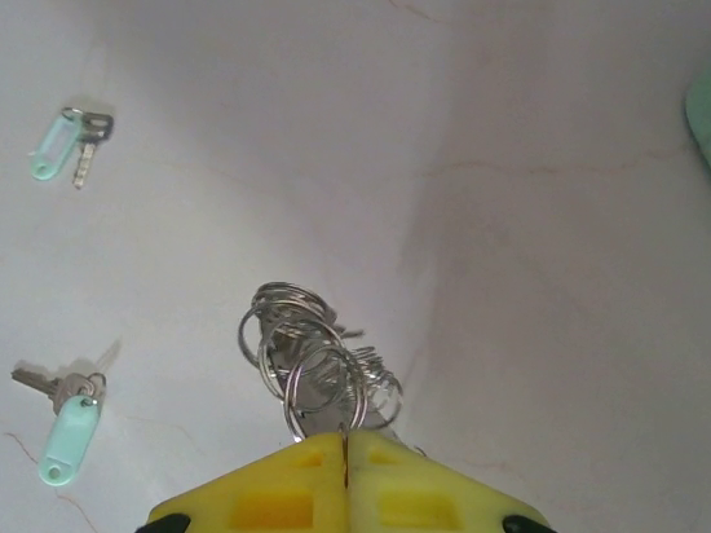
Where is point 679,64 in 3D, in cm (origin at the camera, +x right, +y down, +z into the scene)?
(19.3, -12.1, 30.9)

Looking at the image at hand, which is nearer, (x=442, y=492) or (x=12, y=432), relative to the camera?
(x=442, y=492)

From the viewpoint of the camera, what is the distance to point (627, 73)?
310mm

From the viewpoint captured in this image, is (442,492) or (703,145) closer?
(442,492)

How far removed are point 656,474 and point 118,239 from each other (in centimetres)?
31.8

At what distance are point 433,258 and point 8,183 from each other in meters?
0.276

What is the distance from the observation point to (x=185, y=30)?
345 millimetres

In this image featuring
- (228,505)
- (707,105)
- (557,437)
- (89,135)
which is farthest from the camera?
(89,135)

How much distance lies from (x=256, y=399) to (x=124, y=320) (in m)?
0.092

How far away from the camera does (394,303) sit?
280mm

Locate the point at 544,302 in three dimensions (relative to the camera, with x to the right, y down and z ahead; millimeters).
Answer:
(101, 19, 275)

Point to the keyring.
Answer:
[316,355]

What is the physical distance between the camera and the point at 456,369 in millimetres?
268

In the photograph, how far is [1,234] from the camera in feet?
1.020

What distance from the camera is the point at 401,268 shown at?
286 mm

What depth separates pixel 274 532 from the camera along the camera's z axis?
0.202 ft

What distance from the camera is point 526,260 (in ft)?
0.924

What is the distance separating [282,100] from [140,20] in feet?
0.415
